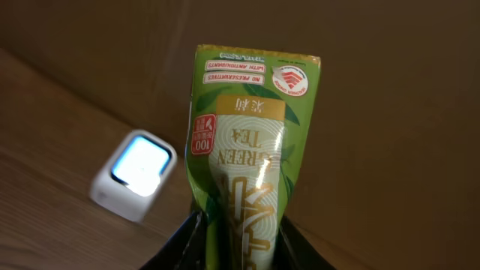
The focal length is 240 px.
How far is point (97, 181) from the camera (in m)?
0.362
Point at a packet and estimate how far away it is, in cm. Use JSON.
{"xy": [253, 87], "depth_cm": 8.1}
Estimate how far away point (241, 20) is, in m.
0.303
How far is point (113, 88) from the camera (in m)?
0.460
